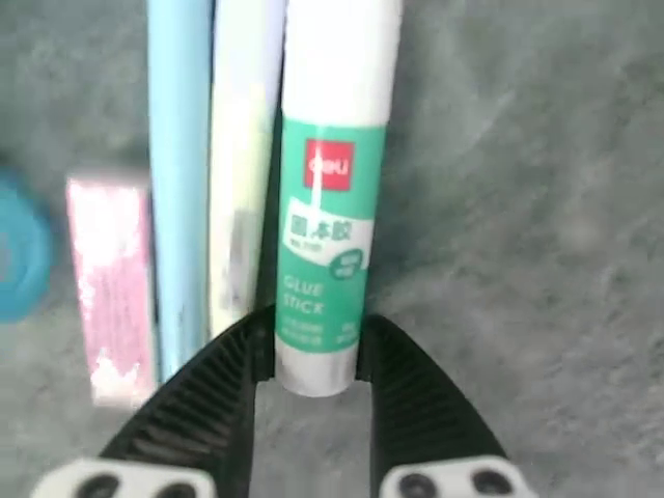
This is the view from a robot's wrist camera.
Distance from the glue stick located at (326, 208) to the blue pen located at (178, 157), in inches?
1.4
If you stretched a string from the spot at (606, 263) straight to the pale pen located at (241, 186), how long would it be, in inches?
3.5
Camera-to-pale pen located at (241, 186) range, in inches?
3.9
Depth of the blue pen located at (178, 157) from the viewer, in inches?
3.9
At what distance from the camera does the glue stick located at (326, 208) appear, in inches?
3.5
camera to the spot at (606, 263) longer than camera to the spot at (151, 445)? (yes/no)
yes
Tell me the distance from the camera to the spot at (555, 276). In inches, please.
4.6
